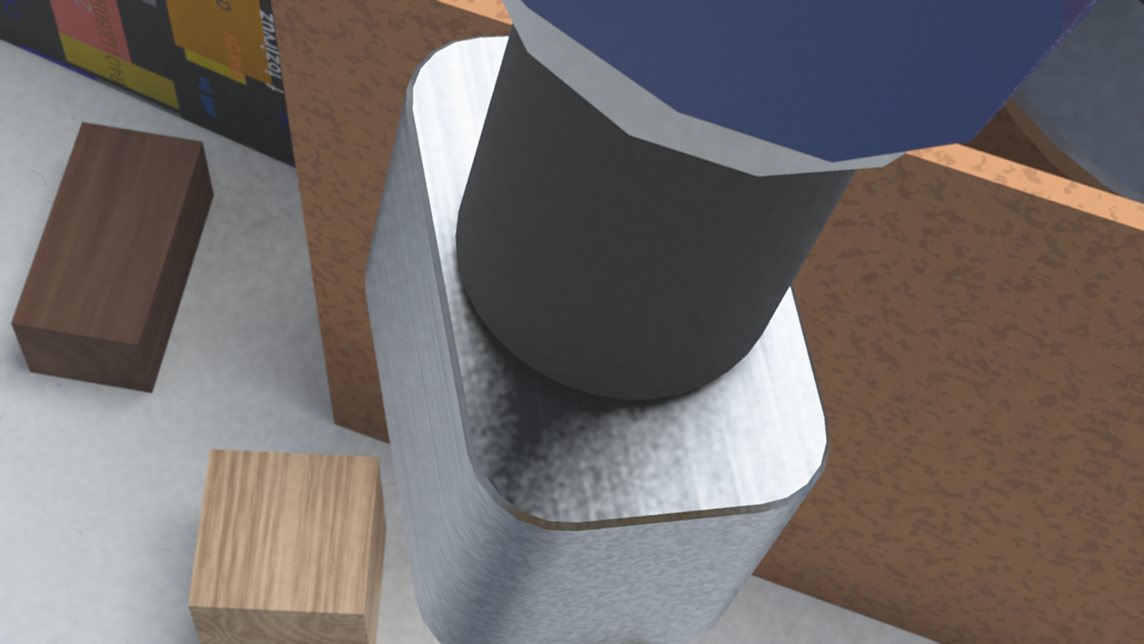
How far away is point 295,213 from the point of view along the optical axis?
0.696 meters

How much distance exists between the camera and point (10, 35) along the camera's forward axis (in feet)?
2.364

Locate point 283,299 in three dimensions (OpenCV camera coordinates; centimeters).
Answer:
(-8.8, -0.7, 68.1)

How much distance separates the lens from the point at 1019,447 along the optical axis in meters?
0.525

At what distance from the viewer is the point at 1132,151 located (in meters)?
0.614

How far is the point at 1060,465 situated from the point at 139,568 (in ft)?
0.869

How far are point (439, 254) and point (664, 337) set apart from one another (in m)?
0.043

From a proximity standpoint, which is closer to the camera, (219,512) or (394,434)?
(394,434)

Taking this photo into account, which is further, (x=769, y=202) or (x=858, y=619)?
(x=858, y=619)

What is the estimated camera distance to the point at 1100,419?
50.2cm

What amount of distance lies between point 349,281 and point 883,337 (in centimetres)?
14.9

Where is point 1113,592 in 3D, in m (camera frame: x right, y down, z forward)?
(0.137, 0.069, 0.567)

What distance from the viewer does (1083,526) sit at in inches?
21.44

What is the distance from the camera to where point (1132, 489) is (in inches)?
20.53

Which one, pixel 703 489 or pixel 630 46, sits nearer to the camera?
pixel 630 46

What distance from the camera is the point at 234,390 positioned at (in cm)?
66.5
